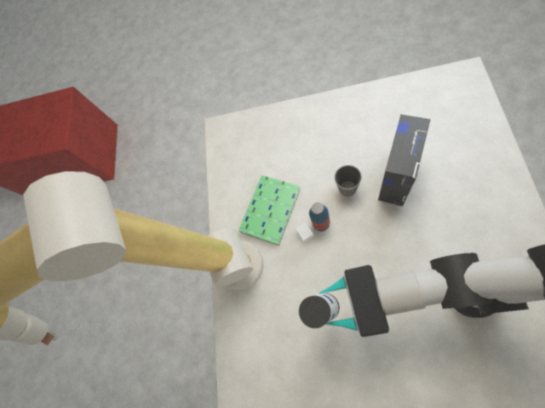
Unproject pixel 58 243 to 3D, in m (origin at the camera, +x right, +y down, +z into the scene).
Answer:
(-0.247, 0.046, 0.388)

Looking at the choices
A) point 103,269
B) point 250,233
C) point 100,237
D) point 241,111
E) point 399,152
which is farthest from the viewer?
point 241,111

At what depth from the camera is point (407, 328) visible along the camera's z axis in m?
0.822

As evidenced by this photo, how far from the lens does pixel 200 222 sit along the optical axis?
181.4 centimetres

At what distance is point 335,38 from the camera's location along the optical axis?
80.02 inches

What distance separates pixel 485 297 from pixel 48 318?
2.049 m

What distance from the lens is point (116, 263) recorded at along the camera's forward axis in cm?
47.0

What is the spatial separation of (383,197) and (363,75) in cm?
124.9

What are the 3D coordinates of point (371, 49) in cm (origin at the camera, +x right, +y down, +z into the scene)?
(57.7, -89.8, 195.3)

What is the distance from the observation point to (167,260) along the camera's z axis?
58.8cm

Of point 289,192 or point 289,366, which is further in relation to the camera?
point 289,192

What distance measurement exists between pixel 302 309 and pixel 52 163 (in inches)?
68.18

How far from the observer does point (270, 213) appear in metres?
0.969

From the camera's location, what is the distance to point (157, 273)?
1.767 metres

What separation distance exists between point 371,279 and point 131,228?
1.446 feet

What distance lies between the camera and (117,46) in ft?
7.909

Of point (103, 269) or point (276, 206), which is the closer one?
point (103, 269)
